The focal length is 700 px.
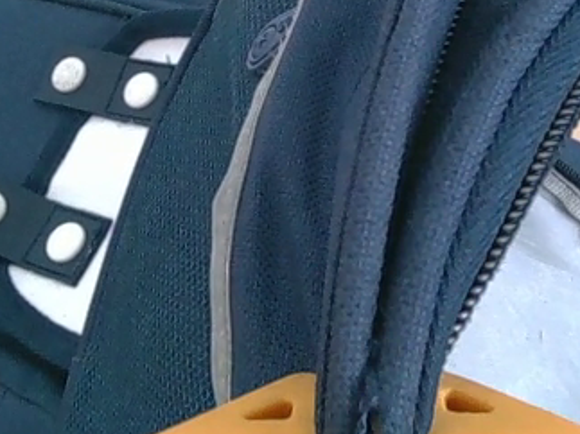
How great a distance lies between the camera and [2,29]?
0.974 ft

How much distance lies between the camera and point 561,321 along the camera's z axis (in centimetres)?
27.7

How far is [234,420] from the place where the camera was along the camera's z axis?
81mm

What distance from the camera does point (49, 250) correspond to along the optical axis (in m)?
0.26

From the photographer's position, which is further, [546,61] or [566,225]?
[566,225]

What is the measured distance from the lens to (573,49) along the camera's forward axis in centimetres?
7.4

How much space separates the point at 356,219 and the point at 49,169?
0.22 meters

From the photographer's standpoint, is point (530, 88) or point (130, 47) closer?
point (530, 88)

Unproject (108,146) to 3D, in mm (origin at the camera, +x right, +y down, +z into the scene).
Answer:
(-68, -27, 270)

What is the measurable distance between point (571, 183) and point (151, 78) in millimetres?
172

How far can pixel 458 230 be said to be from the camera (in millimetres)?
72

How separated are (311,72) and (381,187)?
0.05m

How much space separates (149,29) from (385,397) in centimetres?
25.3

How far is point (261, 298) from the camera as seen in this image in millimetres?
116

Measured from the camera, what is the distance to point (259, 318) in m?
0.12

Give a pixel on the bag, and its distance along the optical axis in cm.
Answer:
[401,63], 7.3 cm

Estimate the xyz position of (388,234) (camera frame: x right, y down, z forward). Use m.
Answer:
(0.010, 0.002, 0.073)

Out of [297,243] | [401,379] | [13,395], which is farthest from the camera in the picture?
[13,395]
